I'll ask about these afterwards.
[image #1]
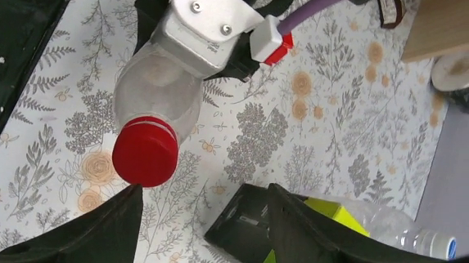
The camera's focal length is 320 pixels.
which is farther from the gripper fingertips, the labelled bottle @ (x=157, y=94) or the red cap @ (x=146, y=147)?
labelled bottle
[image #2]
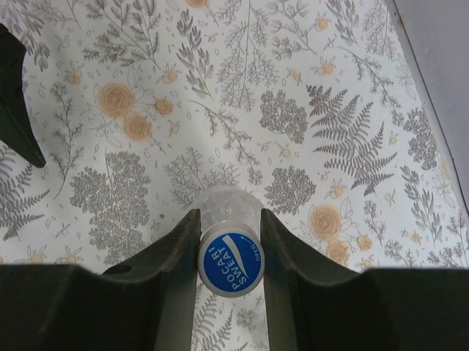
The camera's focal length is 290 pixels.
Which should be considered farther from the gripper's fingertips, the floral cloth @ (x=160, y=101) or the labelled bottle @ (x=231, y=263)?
floral cloth
